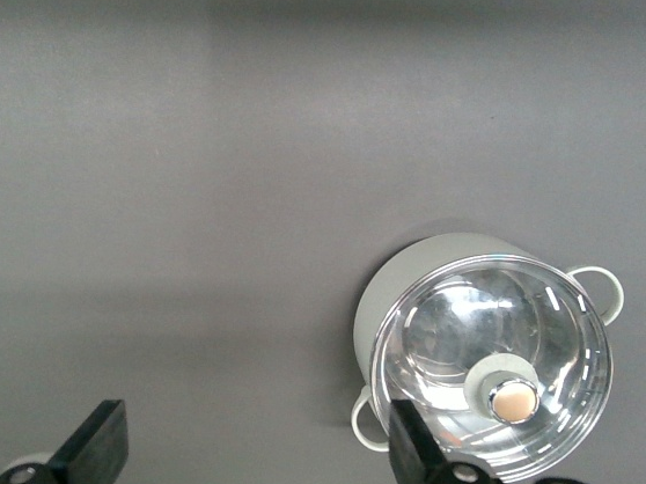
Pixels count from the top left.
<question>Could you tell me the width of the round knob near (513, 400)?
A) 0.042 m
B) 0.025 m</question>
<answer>A</answer>
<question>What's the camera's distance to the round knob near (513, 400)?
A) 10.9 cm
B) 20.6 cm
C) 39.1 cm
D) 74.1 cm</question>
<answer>C</answer>
